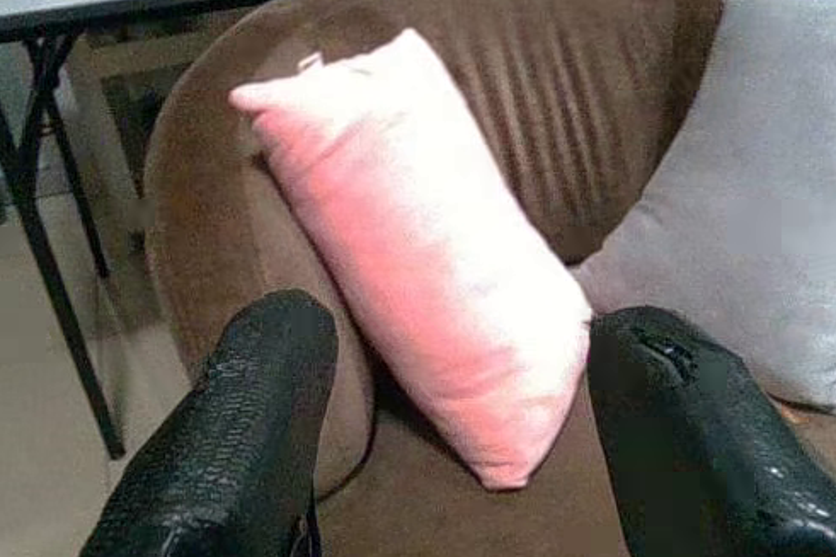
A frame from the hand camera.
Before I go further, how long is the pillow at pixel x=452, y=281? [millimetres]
approximately 394 millimetres
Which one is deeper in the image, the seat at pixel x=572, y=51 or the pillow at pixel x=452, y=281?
the seat
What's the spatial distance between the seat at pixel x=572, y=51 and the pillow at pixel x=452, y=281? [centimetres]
approximately 42.5 centimetres
